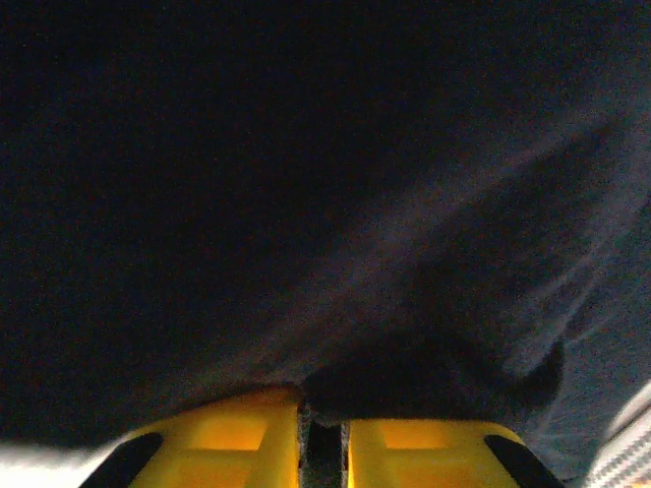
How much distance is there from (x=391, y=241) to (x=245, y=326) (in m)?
0.029

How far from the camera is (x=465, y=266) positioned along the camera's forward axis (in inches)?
3.07

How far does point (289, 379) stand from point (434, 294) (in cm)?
3.2

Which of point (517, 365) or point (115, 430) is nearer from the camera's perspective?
point (115, 430)

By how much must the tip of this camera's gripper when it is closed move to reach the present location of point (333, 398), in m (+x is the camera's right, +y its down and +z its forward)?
(0.002, -0.006, -0.019)

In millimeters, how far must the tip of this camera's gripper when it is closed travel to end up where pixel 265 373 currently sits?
27

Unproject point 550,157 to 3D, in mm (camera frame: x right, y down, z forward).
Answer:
(42, -16, 71)

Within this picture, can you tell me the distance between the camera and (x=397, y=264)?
0.072 meters

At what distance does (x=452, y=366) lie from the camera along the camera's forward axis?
3.22 inches

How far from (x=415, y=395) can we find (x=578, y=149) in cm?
5.5

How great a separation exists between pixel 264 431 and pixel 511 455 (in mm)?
38

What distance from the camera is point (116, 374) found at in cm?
6.4

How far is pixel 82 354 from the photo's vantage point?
0.062m

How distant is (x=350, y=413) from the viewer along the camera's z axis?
0.237 feet

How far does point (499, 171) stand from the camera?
7.0cm

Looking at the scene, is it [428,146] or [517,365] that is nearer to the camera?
[428,146]

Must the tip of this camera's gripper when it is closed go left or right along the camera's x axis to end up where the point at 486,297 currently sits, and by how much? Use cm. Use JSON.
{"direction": "right", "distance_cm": 3.3}

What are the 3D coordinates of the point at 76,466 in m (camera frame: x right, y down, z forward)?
(-0.042, 0.038, 0.068)

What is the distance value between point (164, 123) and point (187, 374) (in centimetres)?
4.1

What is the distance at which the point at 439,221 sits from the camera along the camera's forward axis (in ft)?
0.233

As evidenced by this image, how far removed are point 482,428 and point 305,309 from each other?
0.116ft

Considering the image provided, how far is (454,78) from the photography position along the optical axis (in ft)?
0.192

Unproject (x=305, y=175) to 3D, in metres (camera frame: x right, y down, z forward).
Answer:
(-0.002, -0.011, 0.062)
